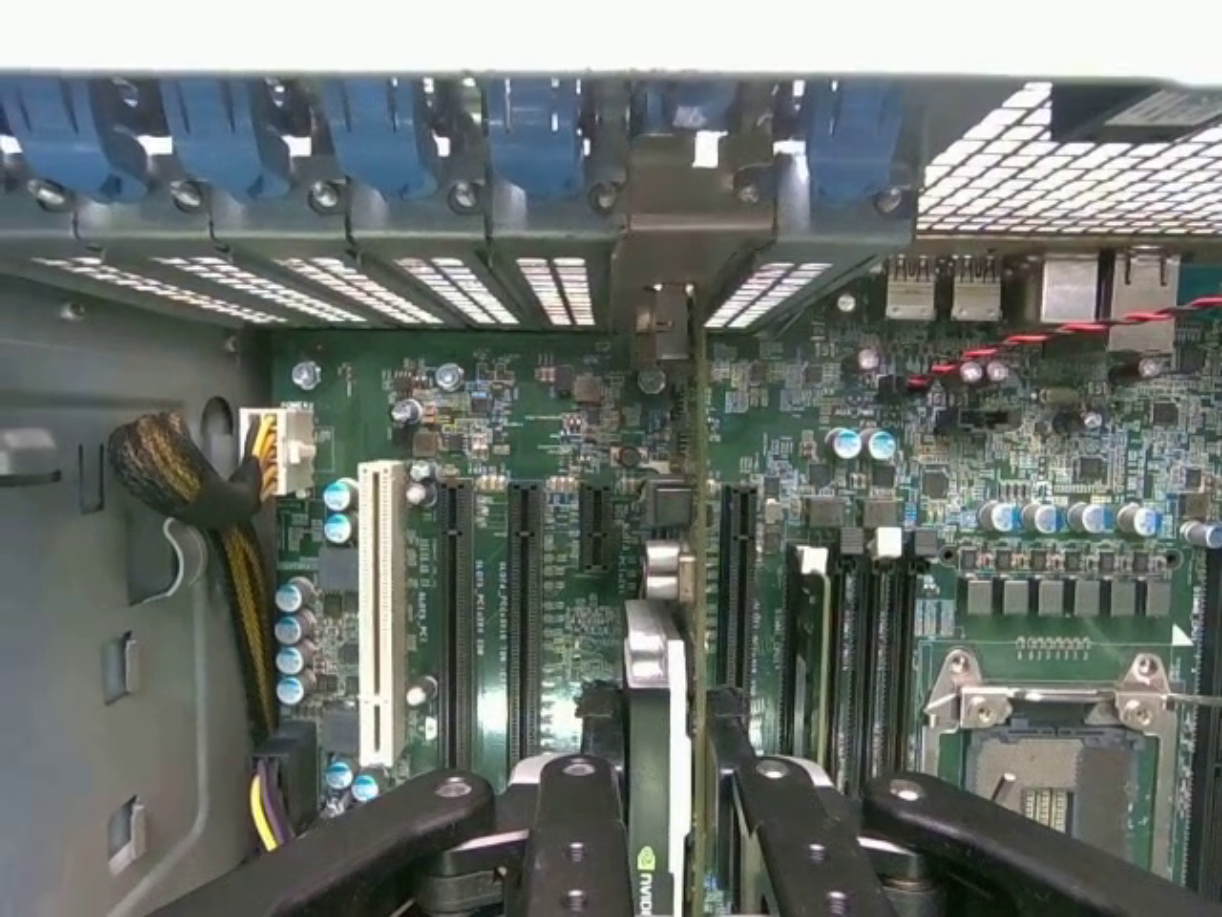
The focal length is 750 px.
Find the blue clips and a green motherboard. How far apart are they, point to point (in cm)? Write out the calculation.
Blue clips: pixel (537, 134), depth ≈ 9.6 cm
Green motherboard: pixel (915, 438), depth ≈ 21.9 cm
Offset in the image plane ≈ 10.4 cm
Depth offset = 21.9 − 9.6 = 12.3 cm
Total distance = √(offset in the image plane² + depth offset²) = √(10.4² + 12.3²) = 16.1 cm
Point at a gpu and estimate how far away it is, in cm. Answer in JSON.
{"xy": [653, 767], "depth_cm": 12.4}
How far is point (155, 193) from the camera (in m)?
0.108
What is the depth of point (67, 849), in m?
0.151
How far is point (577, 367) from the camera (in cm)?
21.9
